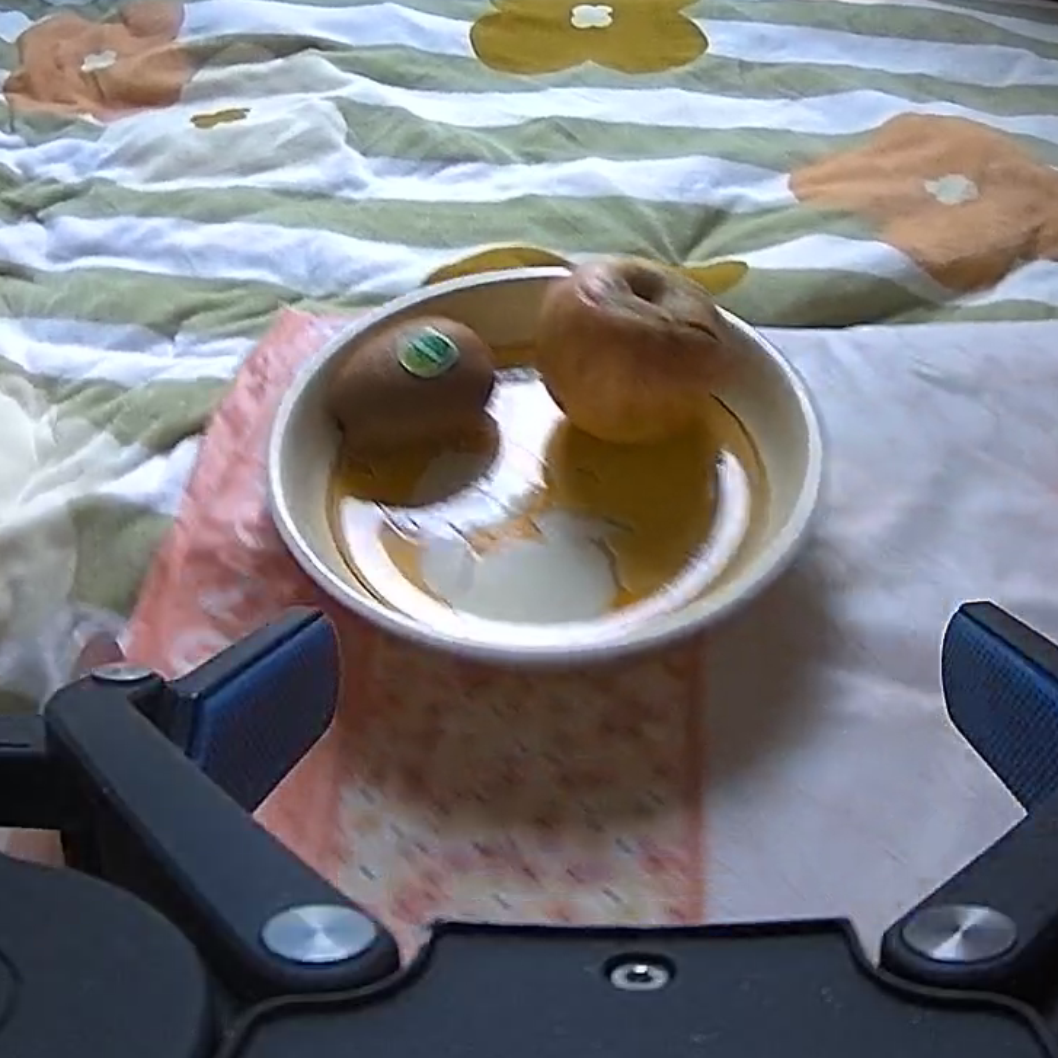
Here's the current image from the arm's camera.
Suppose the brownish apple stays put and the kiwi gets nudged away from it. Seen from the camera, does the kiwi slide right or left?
left
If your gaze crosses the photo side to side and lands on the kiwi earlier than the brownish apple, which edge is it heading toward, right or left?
right
